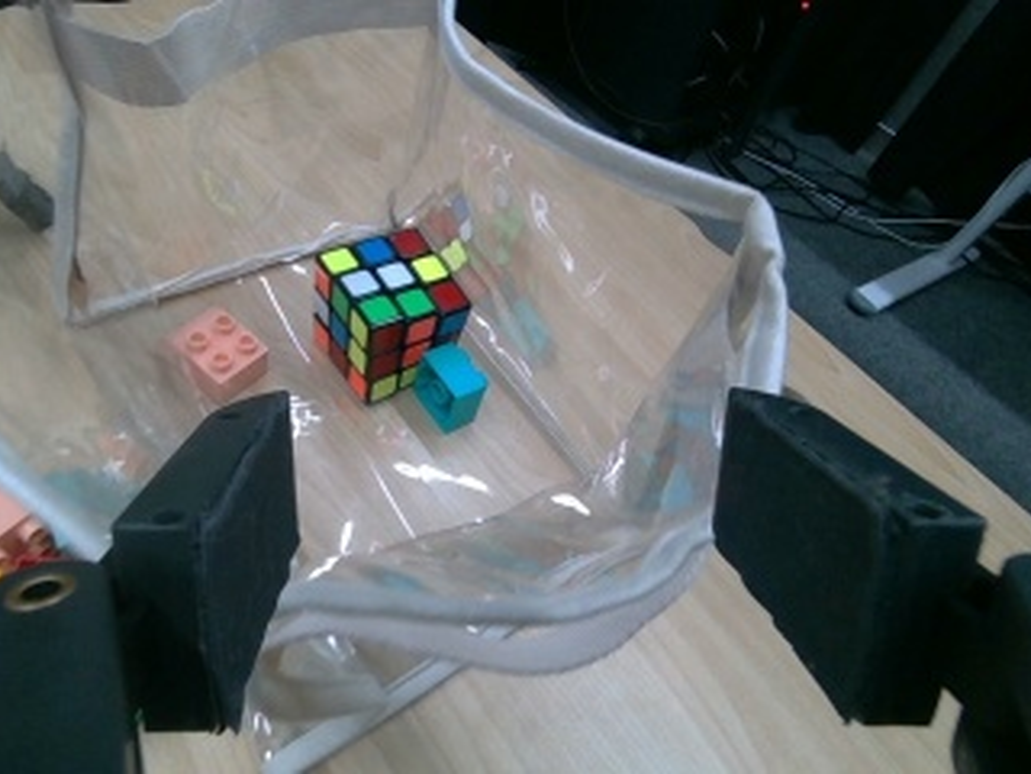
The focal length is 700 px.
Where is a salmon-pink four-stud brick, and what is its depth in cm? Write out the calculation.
Location: (217, 346)
Edge pixels: (189, 323), (249, 383)
Apparent span = √((249 − 189)² + (383 − 323)²) = 85 px
Actual span ≈ 4.1 cm
Depth = focal length × actual span ÷ apparent span = 700 × 4.1 ÷ 85 = 33.8 cm
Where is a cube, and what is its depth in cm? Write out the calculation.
Location: (394, 307)
Edge pixels: (391, 233), (391, 395)
Apparent span = 395 − 233 = 162 px
Actual span ≈ 8.1 cm
Depth = focal length × actual span ÷ apparent span = 700 × 8.1 ÷ 162 = 35.0 cm
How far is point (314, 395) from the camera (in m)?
0.358
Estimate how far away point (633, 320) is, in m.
0.440
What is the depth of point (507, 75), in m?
0.588
